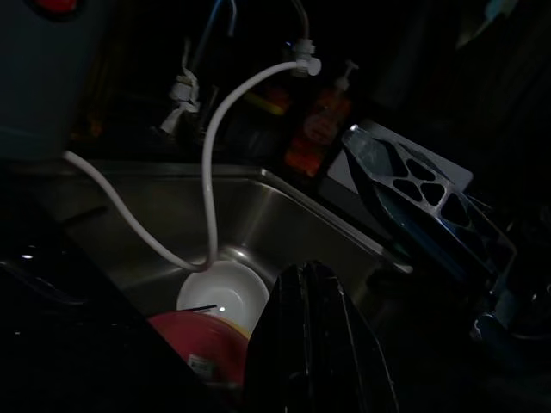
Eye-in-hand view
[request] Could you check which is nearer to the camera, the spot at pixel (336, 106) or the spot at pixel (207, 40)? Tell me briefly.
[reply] The spot at pixel (207, 40).
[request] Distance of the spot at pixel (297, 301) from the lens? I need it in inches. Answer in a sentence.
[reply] It's about 3.3 inches away.
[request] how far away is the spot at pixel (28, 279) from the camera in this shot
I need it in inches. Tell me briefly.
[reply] Depth: 8.4 inches.
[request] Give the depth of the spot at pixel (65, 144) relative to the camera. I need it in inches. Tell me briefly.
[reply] 13.7 inches, roughly.
